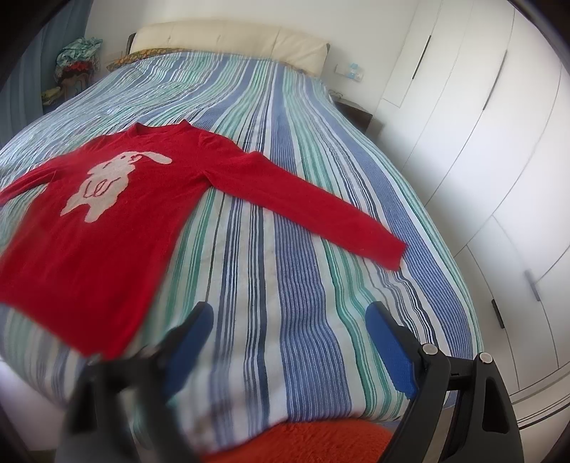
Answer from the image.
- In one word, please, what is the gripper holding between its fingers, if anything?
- Nothing
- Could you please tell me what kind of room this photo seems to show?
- It appears to be a bedroom.
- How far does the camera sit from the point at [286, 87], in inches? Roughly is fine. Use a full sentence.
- From the look of it, the point at [286, 87] is 39 in from the camera.
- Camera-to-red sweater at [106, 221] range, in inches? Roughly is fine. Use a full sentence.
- The photo places the red sweater at [106, 221] at a depth of 7 in.
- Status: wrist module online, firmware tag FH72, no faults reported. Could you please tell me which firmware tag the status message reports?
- The tag is FH72.
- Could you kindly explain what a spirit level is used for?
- A spirit level is used to check whether a surface is perfectly horizontal or vertical.
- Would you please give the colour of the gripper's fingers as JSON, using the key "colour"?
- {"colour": "black"}
